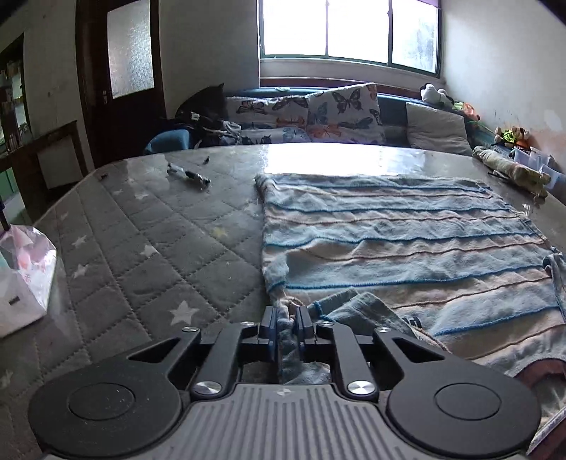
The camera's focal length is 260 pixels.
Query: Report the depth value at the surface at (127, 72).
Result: 1.68 meters
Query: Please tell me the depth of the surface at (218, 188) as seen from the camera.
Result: 0.36 meters
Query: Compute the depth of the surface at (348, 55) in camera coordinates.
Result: 2.07 meters
